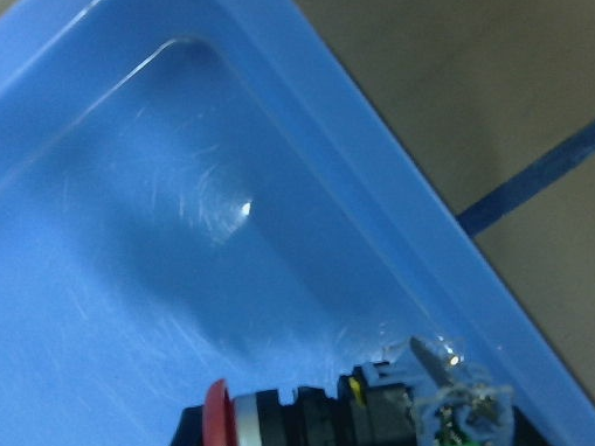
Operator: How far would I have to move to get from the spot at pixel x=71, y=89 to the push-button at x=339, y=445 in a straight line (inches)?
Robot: About 4.9 in.
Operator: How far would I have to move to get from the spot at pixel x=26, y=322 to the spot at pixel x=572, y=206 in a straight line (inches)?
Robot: About 7.5 in.
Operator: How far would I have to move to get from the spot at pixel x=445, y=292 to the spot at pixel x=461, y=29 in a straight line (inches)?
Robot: About 3.2 in.
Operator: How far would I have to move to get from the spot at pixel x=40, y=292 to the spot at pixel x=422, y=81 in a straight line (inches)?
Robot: About 5.7 in.
